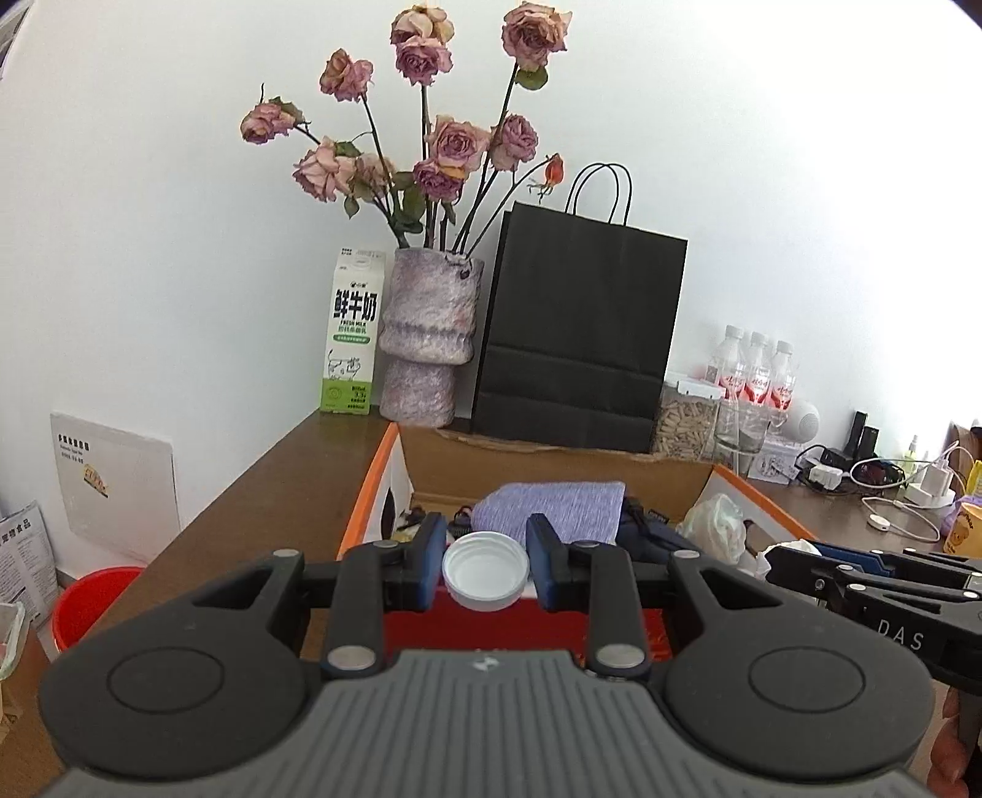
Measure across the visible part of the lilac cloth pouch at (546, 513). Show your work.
Physical size ≈ 9.7 cm
Edges: (471, 515), (619, 512)
Size in the image = √((619 − 471)² + (515 − 512)²) = 148 px
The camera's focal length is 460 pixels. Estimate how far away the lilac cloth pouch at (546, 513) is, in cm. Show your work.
Depth = focal length × physical size ÷ size in the image = 460 × 9.7 ÷ 148 = 30.1 cm
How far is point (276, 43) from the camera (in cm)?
56.0
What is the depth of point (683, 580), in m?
0.082
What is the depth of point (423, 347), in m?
0.589
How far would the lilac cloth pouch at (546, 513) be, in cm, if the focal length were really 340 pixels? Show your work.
Depth = focal length × physical size ÷ size in the image = 340 × 9.7 ÷ 148 = 22.3 cm
